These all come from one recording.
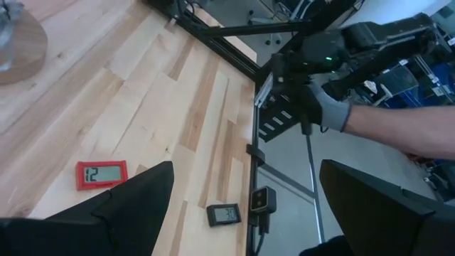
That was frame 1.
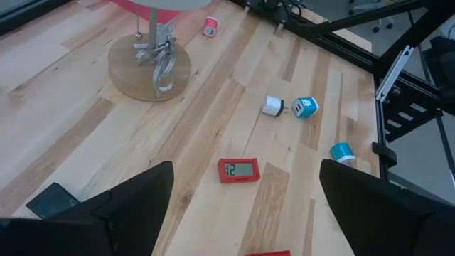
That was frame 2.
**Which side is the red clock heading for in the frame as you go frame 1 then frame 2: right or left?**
right

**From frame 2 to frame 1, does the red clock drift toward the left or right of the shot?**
left

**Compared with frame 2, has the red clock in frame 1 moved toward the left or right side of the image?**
left

